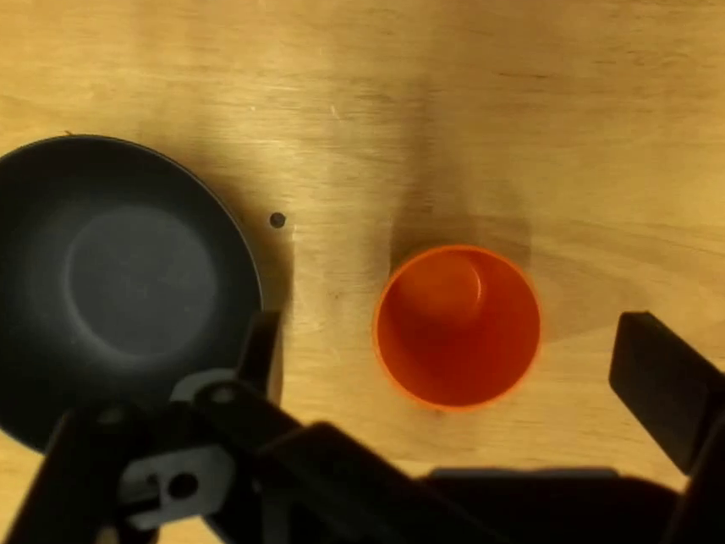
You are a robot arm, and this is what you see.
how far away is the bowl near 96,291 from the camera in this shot 36.6 cm
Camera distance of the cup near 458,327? 35.3 cm
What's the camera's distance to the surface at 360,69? 34.2 cm
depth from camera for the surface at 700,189 35.1 cm
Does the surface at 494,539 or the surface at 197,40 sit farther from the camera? the surface at 197,40
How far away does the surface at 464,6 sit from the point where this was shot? 33.5 cm
